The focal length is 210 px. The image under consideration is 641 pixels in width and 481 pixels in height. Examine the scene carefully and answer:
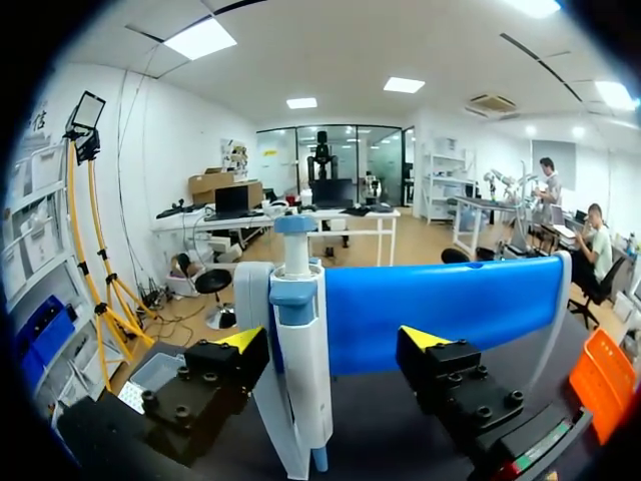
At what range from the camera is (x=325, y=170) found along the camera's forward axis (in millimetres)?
2793

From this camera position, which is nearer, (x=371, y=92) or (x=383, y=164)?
(x=371, y=92)

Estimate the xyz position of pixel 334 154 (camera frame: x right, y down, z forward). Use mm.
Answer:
(73, -2524, 5194)

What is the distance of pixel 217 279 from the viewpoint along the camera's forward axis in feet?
4.799

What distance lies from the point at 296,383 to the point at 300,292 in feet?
0.166

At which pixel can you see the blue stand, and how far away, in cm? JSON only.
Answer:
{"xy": [451, 312], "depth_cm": 11.6}

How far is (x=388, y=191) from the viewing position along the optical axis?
5.515 m

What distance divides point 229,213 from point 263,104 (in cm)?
327.7

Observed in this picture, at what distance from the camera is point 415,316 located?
0.385 feet

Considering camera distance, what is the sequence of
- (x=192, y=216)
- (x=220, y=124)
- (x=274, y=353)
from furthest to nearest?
(x=220, y=124) > (x=192, y=216) > (x=274, y=353)

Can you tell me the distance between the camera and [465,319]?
0.117 m

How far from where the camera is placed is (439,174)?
12.561 ft

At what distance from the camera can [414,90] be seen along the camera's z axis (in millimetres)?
2664

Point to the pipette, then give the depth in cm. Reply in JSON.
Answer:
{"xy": [301, 372], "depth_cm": 8.9}

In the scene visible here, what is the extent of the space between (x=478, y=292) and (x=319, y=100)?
15.483 feet

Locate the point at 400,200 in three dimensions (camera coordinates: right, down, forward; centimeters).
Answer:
(189.3, -137.6, 553.8)

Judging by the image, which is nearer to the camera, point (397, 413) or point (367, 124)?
point (397, 413)

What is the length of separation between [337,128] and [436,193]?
303.3 cm

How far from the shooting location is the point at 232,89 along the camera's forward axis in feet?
7.957
